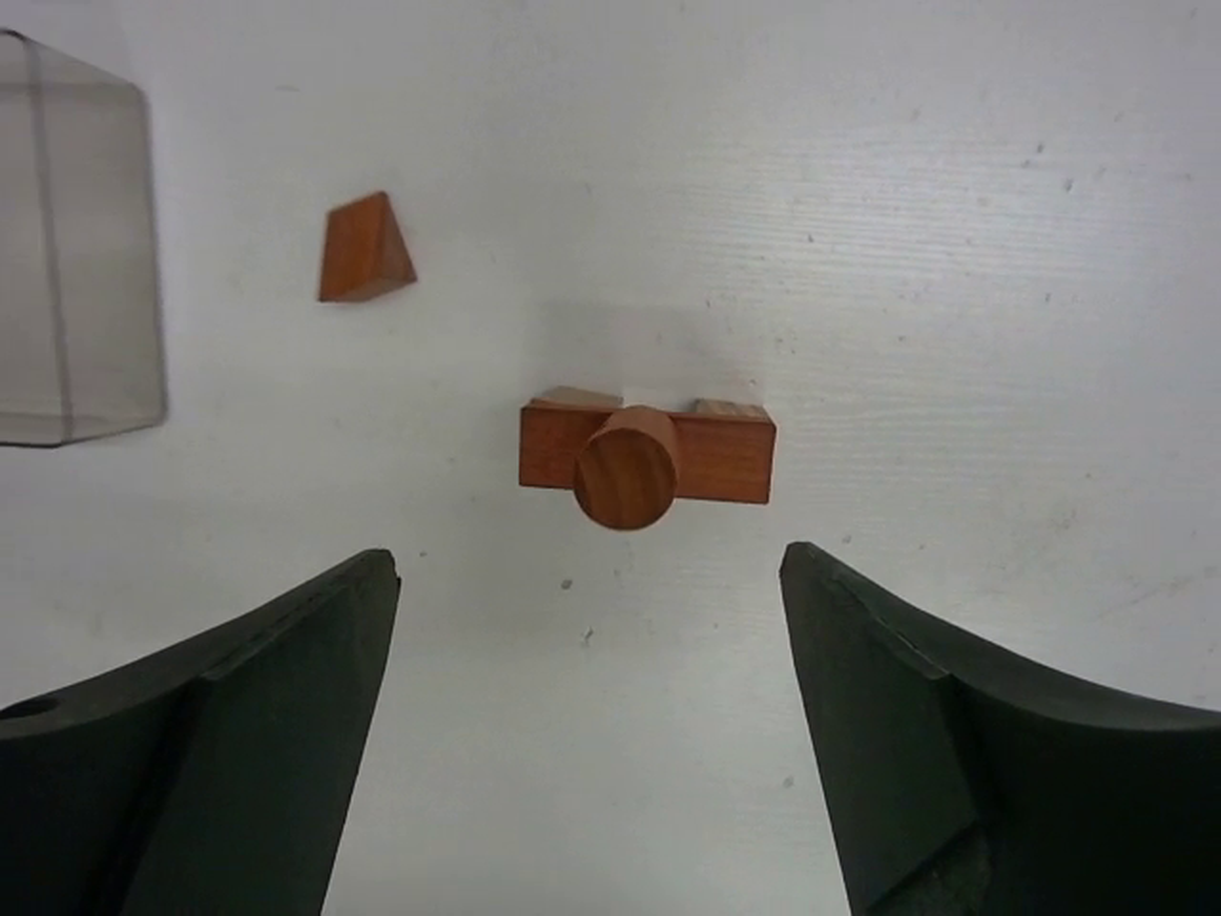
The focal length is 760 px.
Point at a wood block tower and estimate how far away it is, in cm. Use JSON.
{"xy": [645, 453], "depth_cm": 20.6}
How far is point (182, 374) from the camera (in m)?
0.358
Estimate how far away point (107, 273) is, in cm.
31.9
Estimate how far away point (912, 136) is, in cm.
30.4
